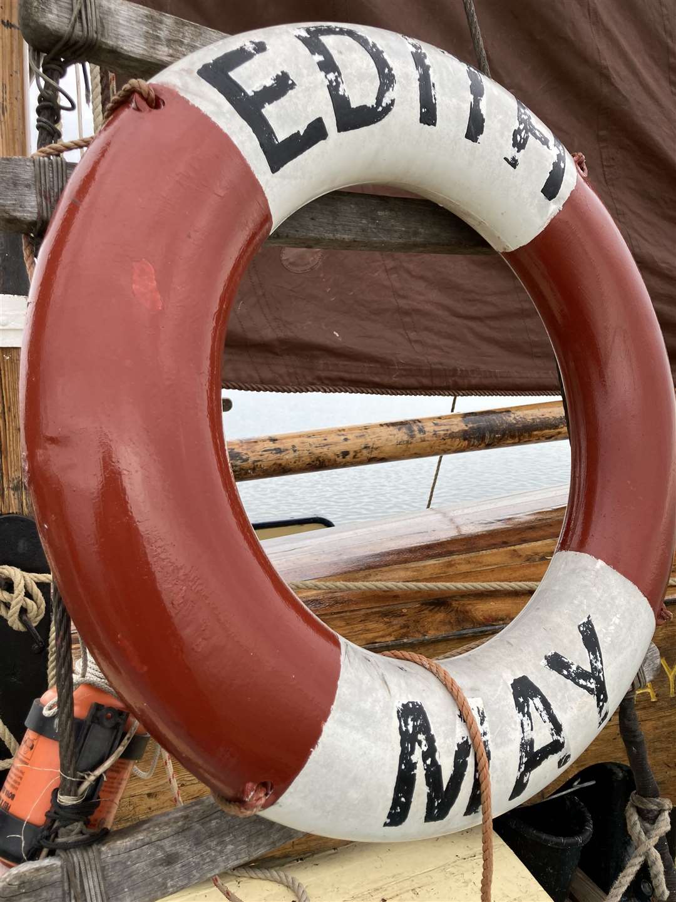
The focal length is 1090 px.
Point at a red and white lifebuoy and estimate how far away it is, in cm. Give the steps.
Position in the image: (174, 460)
Opposite edges: (244, 37), (414, 832)
Apparent span = √((414 − 244)² + (832 − 37)²) = 813 px
Real span ≈ 73.0 cm
Distance from the camera = focal length × real span / apparent span = 1090 × 73.0 / 813 = 97.9 cm
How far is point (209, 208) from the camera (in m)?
0.958
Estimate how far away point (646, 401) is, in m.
1.205
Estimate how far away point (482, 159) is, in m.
1.153
